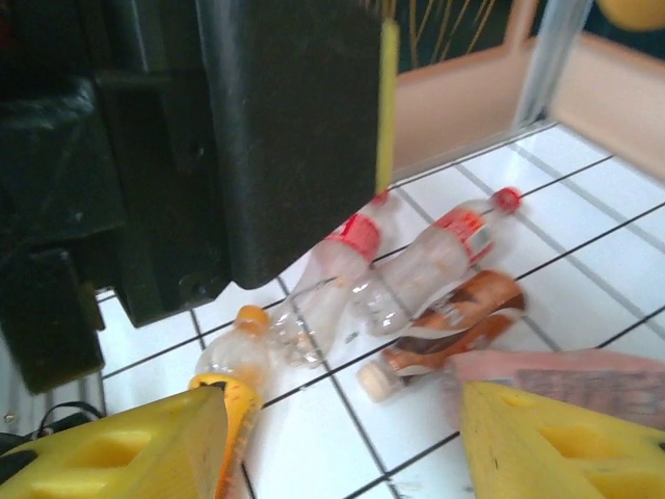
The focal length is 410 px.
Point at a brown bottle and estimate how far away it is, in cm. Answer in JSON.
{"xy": [462, 321], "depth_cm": 35.1}
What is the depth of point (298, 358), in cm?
39.5
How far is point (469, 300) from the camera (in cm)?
35.9
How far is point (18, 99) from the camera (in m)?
0.05
